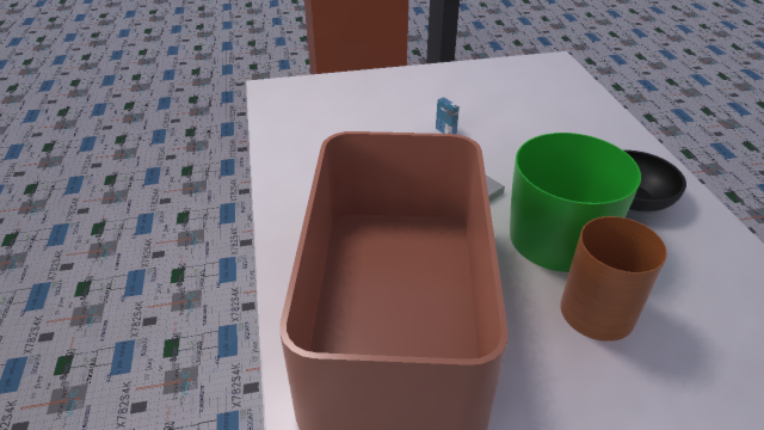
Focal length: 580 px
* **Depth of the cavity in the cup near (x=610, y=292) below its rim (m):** 0.10m
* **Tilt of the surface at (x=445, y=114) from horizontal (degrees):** 90 degrees
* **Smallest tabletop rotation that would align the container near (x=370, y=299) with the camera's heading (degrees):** 3 degrees
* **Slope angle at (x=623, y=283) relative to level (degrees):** 90 degrees
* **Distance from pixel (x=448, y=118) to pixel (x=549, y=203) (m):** 0.32m
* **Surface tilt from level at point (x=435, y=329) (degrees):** 0 degrees
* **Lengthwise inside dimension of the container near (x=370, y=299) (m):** 0.32m
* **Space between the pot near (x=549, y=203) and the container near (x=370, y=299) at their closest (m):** 0.04m
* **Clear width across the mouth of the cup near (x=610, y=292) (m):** 0.08m
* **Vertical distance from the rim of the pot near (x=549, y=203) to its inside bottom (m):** 0.11m
